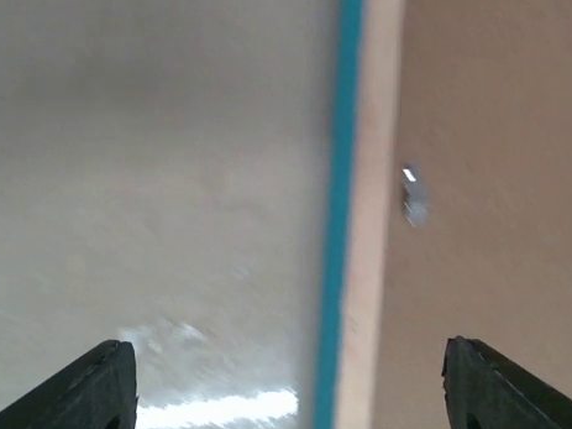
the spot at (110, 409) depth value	8.4 centimetres
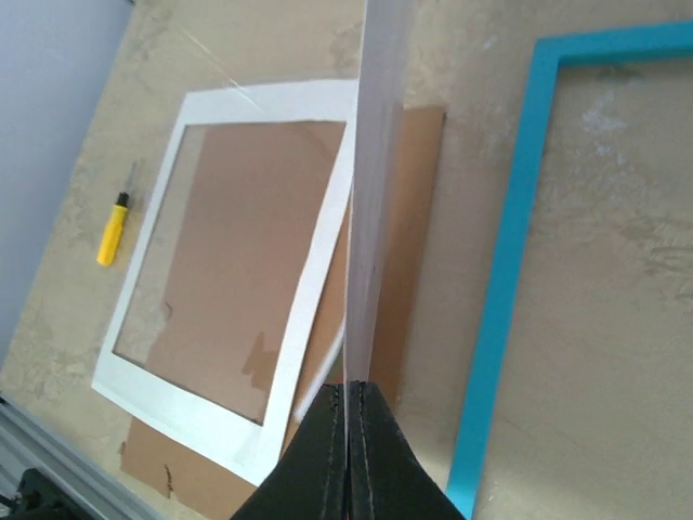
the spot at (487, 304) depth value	30.9 centimetres
